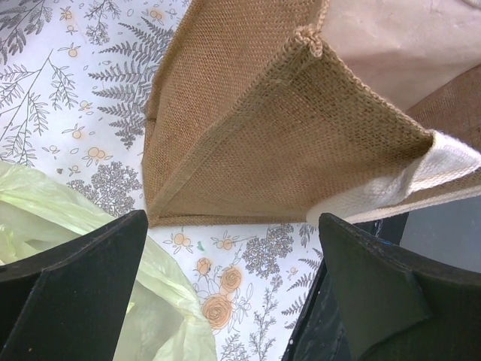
fingertip approach distance the bag seen at x=43, y=214 (centimetres)	5.0
the bag seen at x=43, y=214 lateral offset from jaws (centimetres; count right as positive)	-15.4
